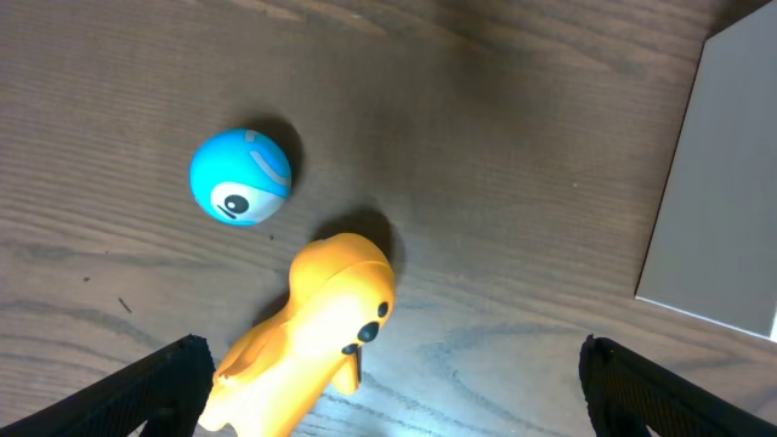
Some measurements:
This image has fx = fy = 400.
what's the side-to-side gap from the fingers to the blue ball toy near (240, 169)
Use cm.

Left: 8 cm

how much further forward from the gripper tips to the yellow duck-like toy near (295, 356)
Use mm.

86 mm

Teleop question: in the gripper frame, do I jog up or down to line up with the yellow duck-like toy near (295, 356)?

Down

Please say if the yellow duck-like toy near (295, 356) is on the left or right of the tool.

Left

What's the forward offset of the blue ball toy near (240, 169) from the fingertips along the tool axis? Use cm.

14 cm

